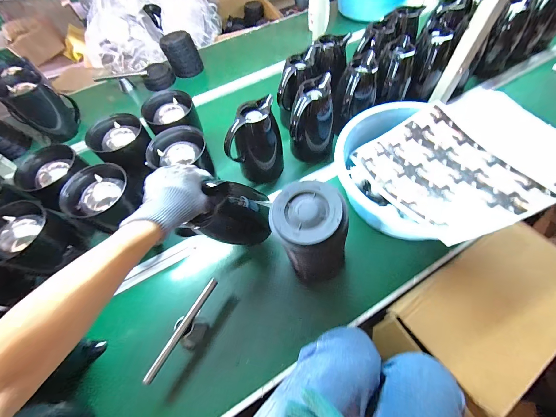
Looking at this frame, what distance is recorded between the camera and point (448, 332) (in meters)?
0.469

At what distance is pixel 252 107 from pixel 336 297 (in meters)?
0.482

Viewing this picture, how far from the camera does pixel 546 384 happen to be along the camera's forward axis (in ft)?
2.169

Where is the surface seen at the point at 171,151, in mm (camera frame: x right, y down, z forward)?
(-242, -130, 553)

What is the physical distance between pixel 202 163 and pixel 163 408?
19.80 inches

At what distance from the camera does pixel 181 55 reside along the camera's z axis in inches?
37.49

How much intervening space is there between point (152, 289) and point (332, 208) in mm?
466

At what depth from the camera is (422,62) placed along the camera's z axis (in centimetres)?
73.8

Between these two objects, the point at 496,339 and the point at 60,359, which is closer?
the point at 60,359

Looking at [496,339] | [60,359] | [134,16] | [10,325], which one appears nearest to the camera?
[10,325]

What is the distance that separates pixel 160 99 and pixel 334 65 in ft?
1.625

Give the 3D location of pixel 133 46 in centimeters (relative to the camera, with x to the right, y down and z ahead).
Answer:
(-84.5, -95.3, 142.7)

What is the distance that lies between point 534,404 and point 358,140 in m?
0.884

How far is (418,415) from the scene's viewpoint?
1.065 feet

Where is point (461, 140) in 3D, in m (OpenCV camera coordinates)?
(0.438, -0.163, 0.581)

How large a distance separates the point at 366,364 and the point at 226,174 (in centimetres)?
57.1

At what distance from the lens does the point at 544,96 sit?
2.732 feet

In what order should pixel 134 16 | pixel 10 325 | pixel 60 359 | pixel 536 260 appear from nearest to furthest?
pixel 10 325, pixel 60 359, pixel 536 260, pixel 134 16

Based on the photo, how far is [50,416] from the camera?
1.350 ft

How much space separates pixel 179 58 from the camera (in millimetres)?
955

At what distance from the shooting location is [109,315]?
52.8 cm

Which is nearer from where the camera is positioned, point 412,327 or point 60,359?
point 60,359

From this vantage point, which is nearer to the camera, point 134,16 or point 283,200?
point 283,200
